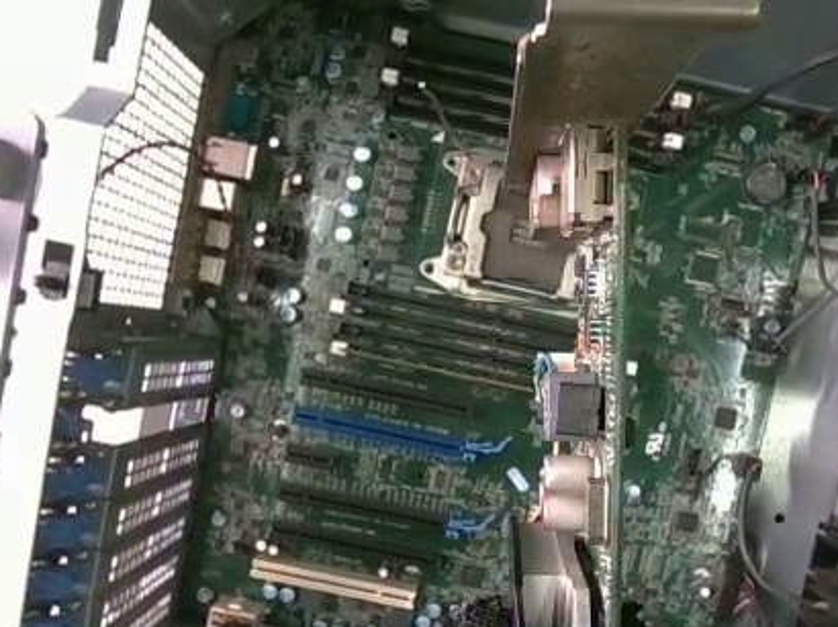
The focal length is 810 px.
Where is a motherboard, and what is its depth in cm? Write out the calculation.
Pixel: (379, 444)
Edge pixels: (192, 291), (765, 417)
Apparent span = sqrt((765 - 192)**2 + (417 - 291)**2) = 587 px
True span ~ 30.5 cm
Depth = focal length * true span / apparent span = 810 * 30.5 / 587 = 42.1 cm
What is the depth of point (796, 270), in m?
0.42
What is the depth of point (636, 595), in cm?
43.2
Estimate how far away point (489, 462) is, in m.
0.42
